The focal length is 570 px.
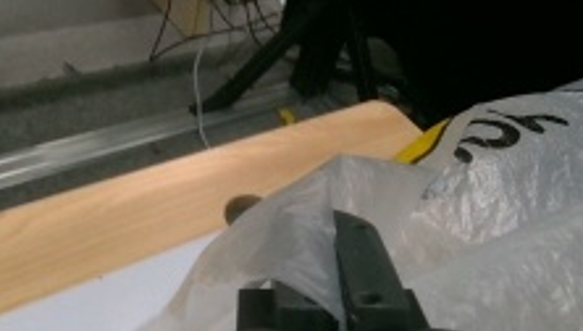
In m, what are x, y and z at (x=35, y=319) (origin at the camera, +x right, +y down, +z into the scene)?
(-0.161, 0.096, 0.341)

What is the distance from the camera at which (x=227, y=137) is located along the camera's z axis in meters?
1.441

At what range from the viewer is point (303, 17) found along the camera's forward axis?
1.443 metres

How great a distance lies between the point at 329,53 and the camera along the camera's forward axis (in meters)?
1.575

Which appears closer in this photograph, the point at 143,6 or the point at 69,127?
the point at 69,127

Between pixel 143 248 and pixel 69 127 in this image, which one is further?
pixel 69 127

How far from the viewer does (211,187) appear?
492 millimetres

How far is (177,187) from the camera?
1.580 feet

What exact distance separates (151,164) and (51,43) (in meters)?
0.495

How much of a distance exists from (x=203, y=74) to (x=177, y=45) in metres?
0.140

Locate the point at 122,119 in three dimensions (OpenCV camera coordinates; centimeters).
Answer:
(-41.4, -11.1, 138.7)

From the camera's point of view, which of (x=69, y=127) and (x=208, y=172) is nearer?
(x=208, y=172)

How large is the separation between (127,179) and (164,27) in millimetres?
1310

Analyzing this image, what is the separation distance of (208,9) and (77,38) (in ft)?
1.227

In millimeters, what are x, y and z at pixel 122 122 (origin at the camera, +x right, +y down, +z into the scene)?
(-412, -104, 1382)

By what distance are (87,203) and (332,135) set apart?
0.257 metres

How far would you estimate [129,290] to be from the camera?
14.73 inches

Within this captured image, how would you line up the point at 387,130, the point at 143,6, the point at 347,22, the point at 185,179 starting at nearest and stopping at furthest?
1. the point at 185,179
2. the point at 387,130
3. the point at 347,22
4. the point at 143,6

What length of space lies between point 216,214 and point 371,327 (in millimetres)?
400

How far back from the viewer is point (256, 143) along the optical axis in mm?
550

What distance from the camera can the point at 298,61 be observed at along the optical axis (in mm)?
1629

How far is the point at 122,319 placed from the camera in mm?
357

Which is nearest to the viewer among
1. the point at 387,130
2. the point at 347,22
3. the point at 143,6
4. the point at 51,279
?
the point at 51,279
